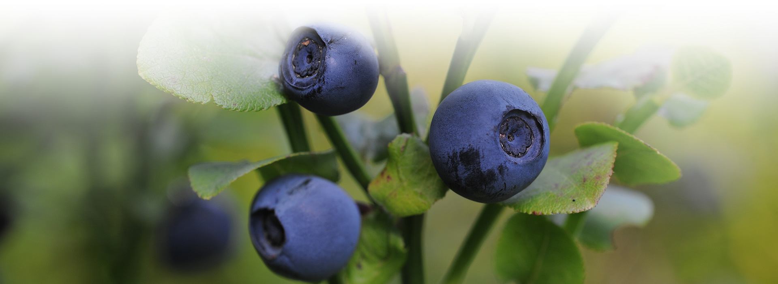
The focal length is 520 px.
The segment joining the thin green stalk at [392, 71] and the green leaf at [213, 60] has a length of 0.5 inches.
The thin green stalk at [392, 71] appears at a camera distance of 1.6 inches.
